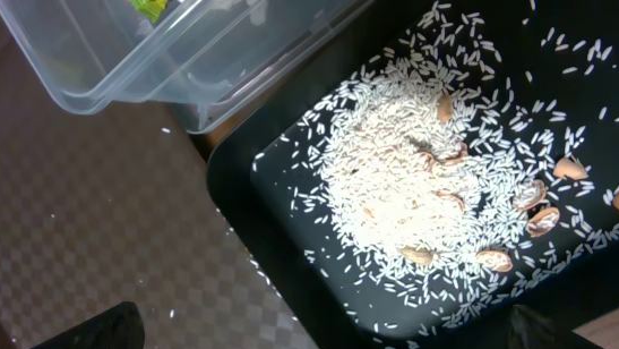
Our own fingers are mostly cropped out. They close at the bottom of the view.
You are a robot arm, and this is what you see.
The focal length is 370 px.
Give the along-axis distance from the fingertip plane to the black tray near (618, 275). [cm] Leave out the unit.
8.2
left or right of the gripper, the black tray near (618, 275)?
right
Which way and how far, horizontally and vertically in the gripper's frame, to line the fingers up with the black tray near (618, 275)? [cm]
right: 15.1, down: 3.9
